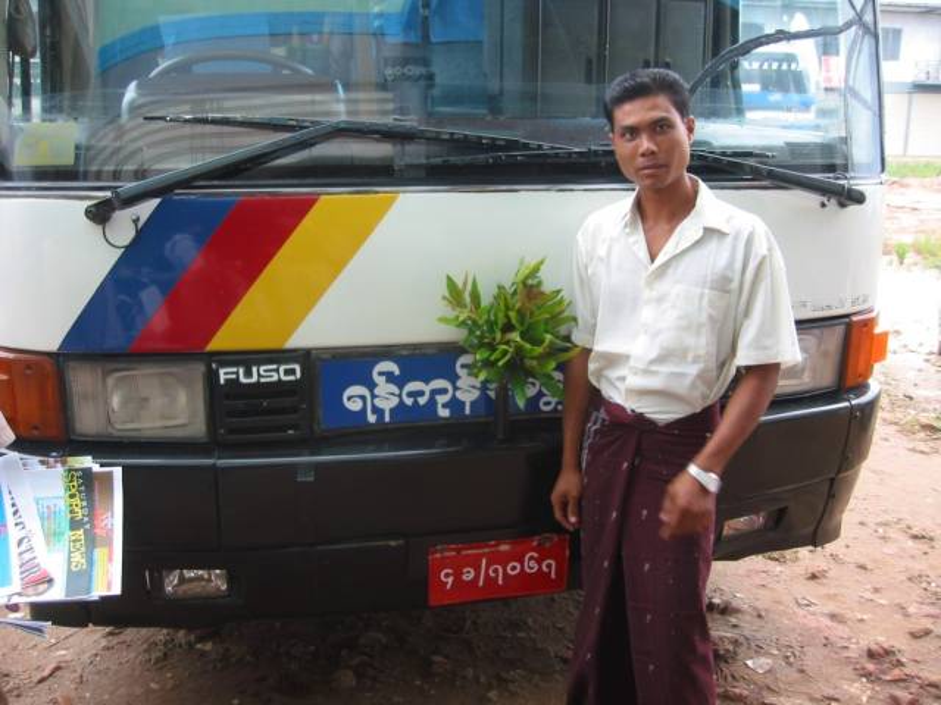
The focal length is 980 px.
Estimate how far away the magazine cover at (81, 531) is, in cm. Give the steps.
Edge pixels: (78, 465), (80, 597)
Real size: about 29.1 cm
Size in the image = sqrt((80 - 78)^2 + (597 - 465)^2) = 132 px
Distance = focal length * real size / size in the image = 980 * 29.1 / 132 = 216.0 cm
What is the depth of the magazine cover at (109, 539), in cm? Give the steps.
Edge pixels: (108, 467), (107, 596)
Real size: about 28.5 cm
Size in the image = sqrt((108 - 107)^2 + (596 - 467)^2) = 129 px
Distance = focal length * real size / size in the image = 980 * 28.5 / 129 = 216.5 cm
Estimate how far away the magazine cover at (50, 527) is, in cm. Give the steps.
Edge pixels: (43, 457), (49, 600)
Real size: about 31.1 cm
Size in the image = sqrt((49 - 43)^2 + (600 - 457)^2) = 143 px
Distance = focal length * real size / size in the image = 980 * 31.1 / 143 = 213.1 cm
